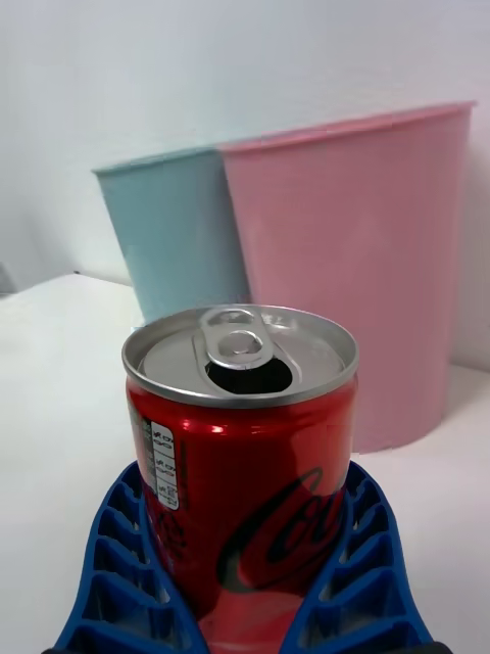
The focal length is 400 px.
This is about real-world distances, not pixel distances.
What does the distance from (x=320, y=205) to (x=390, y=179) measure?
1.49 inches

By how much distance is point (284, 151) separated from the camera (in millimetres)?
210

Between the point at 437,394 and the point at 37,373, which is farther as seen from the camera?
the point at 37,373

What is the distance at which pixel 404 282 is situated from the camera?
23.9 cm

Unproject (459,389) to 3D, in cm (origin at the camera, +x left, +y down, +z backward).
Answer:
(-19.0, 5.2, -34.6)

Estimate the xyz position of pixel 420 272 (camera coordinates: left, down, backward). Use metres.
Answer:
(-0.107, -0.034, -0.238)

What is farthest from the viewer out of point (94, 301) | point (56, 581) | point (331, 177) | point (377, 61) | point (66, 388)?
point (94, 301)

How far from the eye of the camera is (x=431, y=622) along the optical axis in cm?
19.7

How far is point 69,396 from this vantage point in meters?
0.45

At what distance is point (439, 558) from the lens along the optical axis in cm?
22.4

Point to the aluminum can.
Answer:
(242, 450)

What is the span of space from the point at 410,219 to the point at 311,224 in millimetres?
54

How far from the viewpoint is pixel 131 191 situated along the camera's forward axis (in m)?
0.33

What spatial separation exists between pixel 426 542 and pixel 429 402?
9.6 centimetres

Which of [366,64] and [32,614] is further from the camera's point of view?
[366,64]

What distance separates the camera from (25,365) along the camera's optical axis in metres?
0.55

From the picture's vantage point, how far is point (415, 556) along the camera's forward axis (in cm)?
22.7
